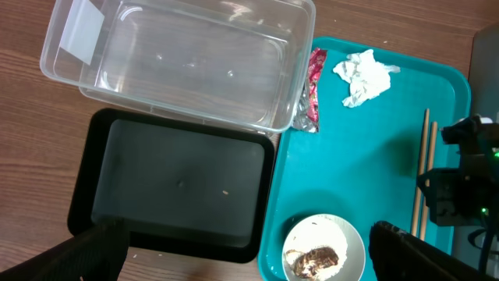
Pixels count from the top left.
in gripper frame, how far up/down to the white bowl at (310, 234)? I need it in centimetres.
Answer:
Down by 23 centimetres
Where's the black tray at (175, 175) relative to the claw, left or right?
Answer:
Left
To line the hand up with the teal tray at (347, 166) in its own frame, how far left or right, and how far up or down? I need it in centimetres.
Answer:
Right by 16 centimetres, down by 15 centimetres
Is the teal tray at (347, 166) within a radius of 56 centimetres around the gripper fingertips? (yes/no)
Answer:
Yes
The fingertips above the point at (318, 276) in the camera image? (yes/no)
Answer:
Yes
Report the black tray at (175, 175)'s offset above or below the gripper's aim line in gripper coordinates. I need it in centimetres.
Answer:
Down by 15 centimetres
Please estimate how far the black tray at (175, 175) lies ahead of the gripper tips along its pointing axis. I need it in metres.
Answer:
Roughly 0.26 metres
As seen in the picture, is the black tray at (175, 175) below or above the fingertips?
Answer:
Above
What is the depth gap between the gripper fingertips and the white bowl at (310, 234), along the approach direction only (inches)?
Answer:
Roughly 9 inches
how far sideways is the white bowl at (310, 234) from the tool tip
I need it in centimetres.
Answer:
Right by 9 centimetres
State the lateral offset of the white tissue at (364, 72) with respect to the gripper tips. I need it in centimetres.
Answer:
Right by 18 centimetres
